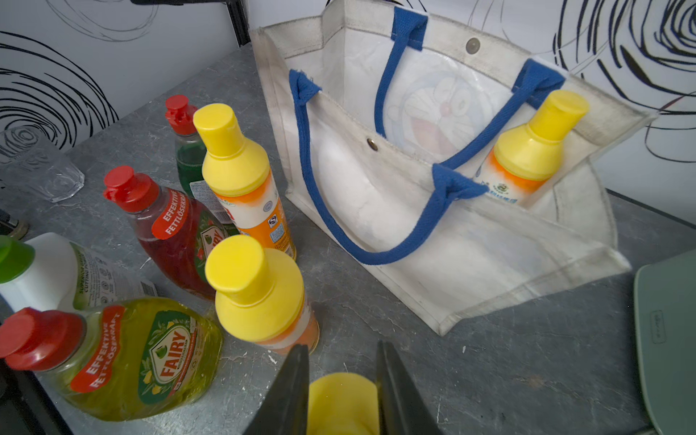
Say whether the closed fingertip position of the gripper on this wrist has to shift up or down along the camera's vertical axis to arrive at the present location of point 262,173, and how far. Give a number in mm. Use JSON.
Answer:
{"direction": "up", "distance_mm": 84}

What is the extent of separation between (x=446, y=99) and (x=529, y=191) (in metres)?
0.14

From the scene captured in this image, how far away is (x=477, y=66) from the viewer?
0.838 feet

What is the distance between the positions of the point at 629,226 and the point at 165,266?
2.220 ft

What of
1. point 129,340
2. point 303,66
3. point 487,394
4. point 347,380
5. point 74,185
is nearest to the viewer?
point 347,380

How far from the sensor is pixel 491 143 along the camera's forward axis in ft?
0.87

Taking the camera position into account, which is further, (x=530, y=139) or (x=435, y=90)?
(x=435, y=90)

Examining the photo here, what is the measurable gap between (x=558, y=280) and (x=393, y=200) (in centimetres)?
12.9

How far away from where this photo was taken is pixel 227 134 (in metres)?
0.17

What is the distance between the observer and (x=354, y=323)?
32.7cm

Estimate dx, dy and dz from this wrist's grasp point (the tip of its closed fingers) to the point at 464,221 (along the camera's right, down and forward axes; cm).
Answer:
(9.3, -4.7, 9.0)

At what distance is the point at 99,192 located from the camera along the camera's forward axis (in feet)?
1.42

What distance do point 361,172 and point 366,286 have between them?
0.561ft

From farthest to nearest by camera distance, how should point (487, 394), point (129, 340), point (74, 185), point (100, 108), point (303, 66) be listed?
point (100, 108) > point (74, 185) > point (487, 394) > point (303, 66) > point (129, 340)

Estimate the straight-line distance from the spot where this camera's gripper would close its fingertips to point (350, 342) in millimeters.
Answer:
243

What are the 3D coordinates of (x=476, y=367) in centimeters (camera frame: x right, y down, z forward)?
(16.9, 17.6, 30.3)

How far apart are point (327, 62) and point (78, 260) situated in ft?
1.06

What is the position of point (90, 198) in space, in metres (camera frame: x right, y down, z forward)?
(-0.440, -0.030, 0.427)

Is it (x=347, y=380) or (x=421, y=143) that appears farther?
(x=421, y=143)

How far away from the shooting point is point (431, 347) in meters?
0.31

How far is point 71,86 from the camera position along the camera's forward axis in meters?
0.50

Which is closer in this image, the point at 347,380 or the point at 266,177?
the point at 347,380

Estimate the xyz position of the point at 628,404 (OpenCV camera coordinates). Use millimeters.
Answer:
(339, 206, 286)

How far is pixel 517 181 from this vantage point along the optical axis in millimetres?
215

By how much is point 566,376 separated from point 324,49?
0.47 metres

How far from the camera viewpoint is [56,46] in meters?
0.46

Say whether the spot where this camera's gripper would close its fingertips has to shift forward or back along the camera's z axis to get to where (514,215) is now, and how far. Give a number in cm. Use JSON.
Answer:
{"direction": "forward", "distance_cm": 5.1}
